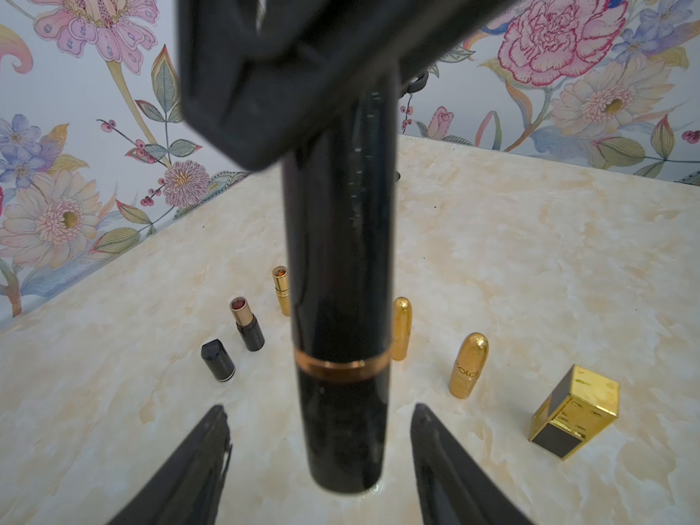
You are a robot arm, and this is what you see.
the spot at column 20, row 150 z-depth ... 322 millimetres
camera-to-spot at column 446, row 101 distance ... 662 millimetres
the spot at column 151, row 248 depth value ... 433 millimetres
